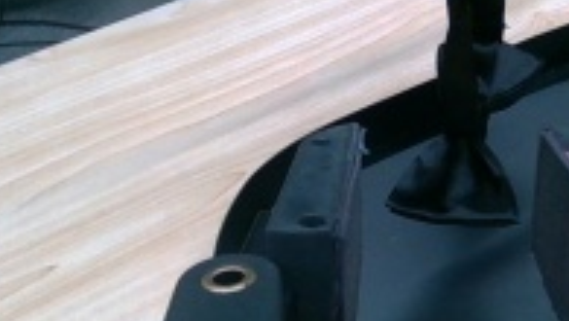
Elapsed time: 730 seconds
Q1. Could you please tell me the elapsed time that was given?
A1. The elapsed time given is 730 seconds.

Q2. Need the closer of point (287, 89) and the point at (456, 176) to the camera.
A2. the point at (456, 176)

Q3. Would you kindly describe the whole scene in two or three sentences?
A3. A pale surface with streaky grain fills the upper left of the view. A dark object with a curved edge covers much of the right side, with a black, flared item above it. Dark blocky parts, one with a brass-coloured ring, are in the foreground.

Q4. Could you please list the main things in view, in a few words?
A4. Pale wooden surface, dark tray-like object, black gripper parts, dark bow-shaped item

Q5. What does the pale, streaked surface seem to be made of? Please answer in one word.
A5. Wood

